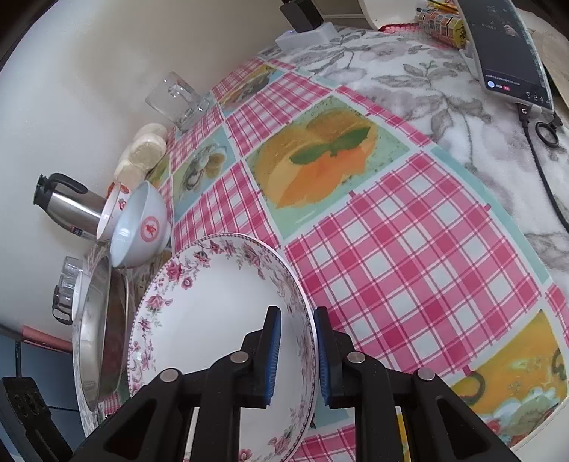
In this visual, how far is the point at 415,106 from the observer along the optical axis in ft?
0.49

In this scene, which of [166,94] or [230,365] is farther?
[166,94]

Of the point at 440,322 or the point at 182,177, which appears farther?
the point at 182,177

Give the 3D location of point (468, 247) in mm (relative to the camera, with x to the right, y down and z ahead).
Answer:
(99, 6, 96)

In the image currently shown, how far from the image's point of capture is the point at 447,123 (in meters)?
0.13

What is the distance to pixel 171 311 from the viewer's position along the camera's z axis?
178mm

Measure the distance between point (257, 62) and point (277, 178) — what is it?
35.4 cm

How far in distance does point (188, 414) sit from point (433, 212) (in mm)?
153

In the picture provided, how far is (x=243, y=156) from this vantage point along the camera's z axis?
0.24 m

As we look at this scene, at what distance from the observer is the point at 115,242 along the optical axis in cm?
25.8

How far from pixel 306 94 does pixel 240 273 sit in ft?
0.68

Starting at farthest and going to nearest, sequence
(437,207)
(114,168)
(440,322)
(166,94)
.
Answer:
(114,168) > (166,94) > (437,207) > (440,322)

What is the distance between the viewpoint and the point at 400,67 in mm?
178

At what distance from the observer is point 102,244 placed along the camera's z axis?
0.50m

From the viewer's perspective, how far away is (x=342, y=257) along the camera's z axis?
13.6cm

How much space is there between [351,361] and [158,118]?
0.66 metres

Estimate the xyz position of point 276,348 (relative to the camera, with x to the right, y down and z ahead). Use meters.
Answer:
(-0.004, 0.049, 0.088)

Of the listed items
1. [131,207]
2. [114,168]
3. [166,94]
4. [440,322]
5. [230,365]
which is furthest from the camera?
[114,168]

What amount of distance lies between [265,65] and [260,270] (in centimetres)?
38.9

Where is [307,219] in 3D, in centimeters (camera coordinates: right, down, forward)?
(1.6, -0.8, 16.1)

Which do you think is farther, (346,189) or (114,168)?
(114,168)

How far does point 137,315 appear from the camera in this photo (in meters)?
0.17

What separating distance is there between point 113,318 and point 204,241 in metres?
0.15
